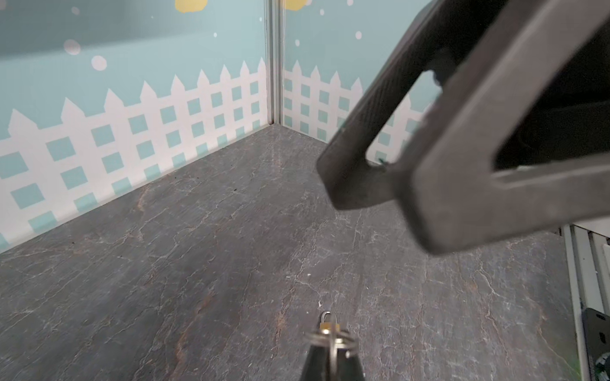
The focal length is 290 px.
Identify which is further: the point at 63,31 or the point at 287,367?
the point at 63,31

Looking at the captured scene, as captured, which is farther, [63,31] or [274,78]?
[274,78]

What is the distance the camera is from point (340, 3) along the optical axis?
2.029ft

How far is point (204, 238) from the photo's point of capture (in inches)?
18.60

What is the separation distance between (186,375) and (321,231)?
0.851 feet

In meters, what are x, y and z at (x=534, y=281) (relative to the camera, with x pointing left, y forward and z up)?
(-0.358, 0.423, -0.132)

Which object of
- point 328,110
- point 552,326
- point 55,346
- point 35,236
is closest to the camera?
point 55,346

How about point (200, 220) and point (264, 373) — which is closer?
point (264, 373)

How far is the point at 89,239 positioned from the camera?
46.5cm

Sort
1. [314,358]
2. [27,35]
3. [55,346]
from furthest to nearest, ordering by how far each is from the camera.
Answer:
1. [27,35]
2. [55,346]
3. [314,358]

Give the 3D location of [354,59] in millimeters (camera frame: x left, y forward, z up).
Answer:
(-116, 654, 282)

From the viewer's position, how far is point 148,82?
1.841 feet

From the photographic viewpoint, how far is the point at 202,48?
62.2cm

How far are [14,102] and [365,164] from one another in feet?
1.799

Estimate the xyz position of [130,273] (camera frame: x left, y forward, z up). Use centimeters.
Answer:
(23.3, 41.8, -10.5)

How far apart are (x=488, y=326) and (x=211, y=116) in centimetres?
65.4

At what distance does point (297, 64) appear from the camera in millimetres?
754

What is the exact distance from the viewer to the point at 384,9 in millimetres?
569

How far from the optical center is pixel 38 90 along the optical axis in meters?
0.445

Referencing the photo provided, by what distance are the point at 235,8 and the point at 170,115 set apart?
26.3cm

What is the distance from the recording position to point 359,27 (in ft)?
2.015

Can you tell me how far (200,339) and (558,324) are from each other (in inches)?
18.29

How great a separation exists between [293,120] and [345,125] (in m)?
0.781
